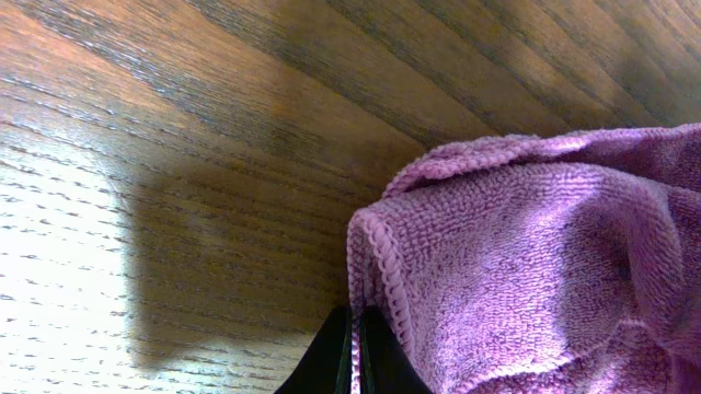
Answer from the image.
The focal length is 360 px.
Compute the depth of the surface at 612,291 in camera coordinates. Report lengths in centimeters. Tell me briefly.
Approximately 11.3 cm.
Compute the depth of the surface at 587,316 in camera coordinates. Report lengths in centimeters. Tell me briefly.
Approximately 11.3 cm.
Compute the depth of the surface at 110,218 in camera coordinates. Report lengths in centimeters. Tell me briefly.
Approximately 7.5 cm.
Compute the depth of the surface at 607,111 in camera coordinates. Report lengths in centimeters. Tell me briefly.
Approximately 11.7 cm.
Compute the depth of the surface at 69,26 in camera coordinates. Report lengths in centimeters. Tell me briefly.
Approximately 6.6 cm.
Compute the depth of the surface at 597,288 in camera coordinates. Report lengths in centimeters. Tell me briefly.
Approximately 11.2 cm.
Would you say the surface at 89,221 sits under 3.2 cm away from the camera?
no
